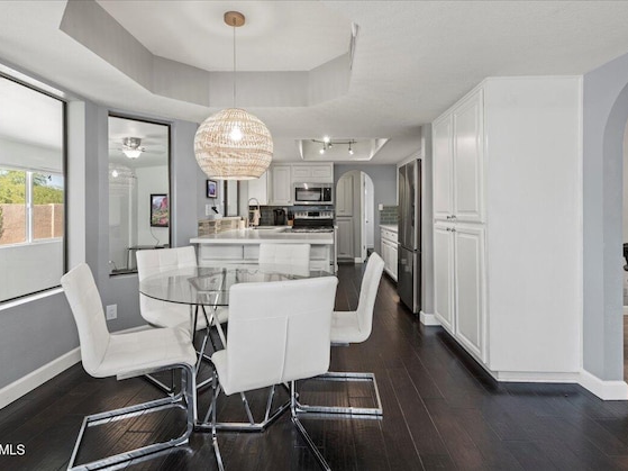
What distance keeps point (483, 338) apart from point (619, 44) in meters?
2.00

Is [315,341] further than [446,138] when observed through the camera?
No

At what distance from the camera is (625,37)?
2.16m

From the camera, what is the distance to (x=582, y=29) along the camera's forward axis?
2065 millimetres

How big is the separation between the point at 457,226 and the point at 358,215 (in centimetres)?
592

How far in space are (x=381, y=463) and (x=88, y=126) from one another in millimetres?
3306

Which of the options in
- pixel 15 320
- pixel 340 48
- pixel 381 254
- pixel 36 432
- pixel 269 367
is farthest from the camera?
pixel 381 254

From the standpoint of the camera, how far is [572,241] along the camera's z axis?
2731 millimetres

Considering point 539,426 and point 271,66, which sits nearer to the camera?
point 539,426

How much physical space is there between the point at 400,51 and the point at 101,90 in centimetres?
228

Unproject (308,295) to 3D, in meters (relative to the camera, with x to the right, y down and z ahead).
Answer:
(-0.03, 0.25, 1.65)

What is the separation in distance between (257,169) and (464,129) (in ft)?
5.60

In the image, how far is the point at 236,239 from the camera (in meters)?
3.82

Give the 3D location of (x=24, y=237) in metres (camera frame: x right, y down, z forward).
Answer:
(-2.07, 0.02, 2.72)

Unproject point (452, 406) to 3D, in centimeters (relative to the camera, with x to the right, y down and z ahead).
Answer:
(85, 105, 241)

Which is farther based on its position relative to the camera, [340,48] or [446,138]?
[446,138]

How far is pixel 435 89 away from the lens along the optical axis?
2.98 metres

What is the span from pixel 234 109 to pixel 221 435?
198 cm

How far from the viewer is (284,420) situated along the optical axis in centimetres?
219

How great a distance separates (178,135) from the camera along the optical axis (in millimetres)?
3997

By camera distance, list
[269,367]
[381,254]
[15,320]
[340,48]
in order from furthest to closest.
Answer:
[381,254] > [340,48] > [15,320] > [269,367]

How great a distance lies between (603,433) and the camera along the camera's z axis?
84.0 inches

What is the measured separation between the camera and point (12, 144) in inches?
103
